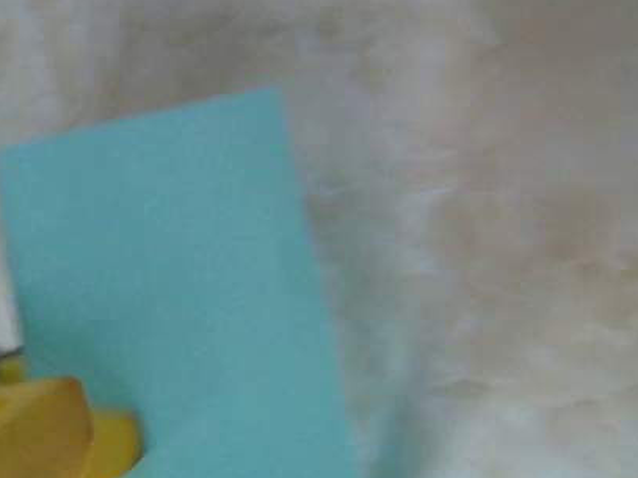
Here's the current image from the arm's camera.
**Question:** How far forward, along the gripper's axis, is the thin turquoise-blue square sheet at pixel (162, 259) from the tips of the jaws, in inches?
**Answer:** 3.7

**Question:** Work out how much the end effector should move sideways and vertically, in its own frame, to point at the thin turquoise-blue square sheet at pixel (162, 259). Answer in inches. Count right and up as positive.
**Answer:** (-2.6, -1.4)

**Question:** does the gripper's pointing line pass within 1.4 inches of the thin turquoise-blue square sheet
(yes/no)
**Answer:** no

